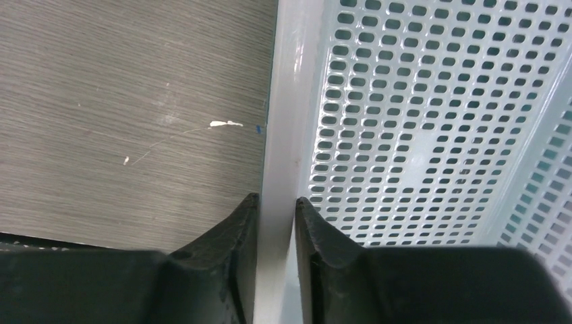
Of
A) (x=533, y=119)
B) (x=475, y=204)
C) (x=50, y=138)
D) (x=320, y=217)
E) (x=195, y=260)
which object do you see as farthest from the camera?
(x=475, y=204)

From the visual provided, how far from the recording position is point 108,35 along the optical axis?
205 mm

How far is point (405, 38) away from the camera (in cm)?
21.3

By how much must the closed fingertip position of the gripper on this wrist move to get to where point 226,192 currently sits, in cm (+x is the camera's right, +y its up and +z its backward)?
(-5.0, -0.7, -12.6)

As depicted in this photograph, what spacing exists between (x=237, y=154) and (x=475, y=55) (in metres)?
0.208

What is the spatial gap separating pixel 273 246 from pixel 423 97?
0.182 meters

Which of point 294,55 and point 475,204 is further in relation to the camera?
point 475,204

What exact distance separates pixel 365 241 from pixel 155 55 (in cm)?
24.7

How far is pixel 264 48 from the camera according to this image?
0.743 ft

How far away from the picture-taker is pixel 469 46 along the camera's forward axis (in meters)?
0.224

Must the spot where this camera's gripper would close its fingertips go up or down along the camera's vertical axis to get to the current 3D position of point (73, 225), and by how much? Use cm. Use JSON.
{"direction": "down", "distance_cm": 3.6}

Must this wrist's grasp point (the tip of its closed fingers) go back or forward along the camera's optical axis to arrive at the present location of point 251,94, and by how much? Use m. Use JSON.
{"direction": "forward", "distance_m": 0.091}

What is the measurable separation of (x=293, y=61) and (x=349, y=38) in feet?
0.391

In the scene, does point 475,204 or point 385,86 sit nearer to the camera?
point 385,86

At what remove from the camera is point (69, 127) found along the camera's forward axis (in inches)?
8.90

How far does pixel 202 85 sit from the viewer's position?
230 mm

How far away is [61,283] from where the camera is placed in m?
0.032

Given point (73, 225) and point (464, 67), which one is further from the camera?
point (73, 225)

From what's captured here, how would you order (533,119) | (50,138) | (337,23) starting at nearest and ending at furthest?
(337,23) < (50,138) < (533,119)

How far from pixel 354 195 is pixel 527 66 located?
0.177 m

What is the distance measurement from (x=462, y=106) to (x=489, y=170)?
7.9 centimetres

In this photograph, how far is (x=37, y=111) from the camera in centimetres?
21.8

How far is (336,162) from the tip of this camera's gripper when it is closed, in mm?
112

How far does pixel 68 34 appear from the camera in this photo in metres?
0.201

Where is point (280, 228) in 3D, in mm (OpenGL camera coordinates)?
(-1, -28, -132)

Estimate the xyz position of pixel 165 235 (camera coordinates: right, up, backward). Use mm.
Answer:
(-114, -69, -284)

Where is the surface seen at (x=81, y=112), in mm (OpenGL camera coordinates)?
(-155, 41, -223)
